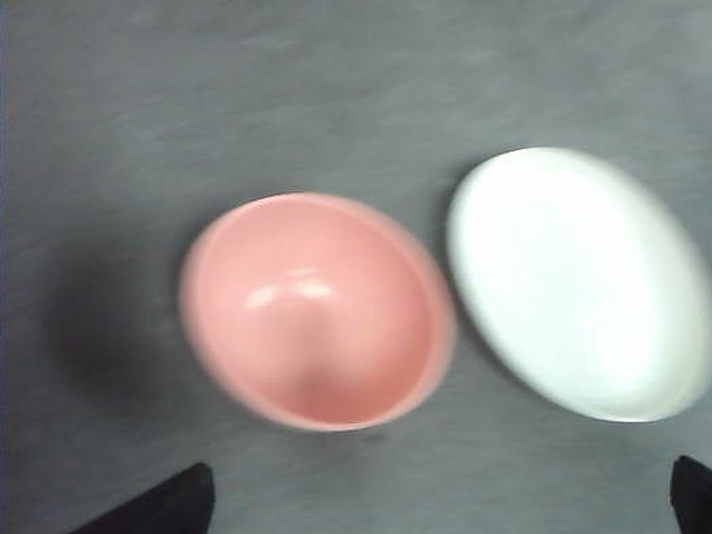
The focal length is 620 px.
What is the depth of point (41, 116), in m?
0.328
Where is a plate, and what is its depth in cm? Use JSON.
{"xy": [585, 280], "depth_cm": 43.4}
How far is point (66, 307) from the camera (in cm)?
29.7
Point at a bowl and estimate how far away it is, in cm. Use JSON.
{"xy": [315, 312], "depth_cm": 33.5}
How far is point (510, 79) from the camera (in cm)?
49.6
